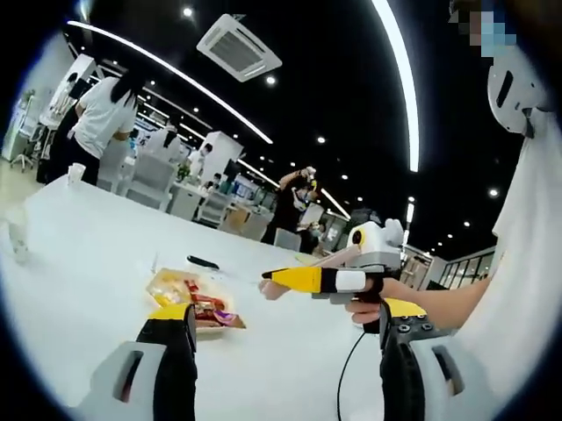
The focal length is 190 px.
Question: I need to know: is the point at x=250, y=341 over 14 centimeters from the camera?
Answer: yes

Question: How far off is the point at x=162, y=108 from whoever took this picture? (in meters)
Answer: 4.267

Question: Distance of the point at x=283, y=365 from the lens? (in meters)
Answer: 0.292

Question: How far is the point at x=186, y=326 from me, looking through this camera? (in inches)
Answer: 2.9

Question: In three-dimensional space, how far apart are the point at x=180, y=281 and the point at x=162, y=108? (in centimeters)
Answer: 651.0

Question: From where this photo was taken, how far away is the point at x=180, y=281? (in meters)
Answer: 0.391

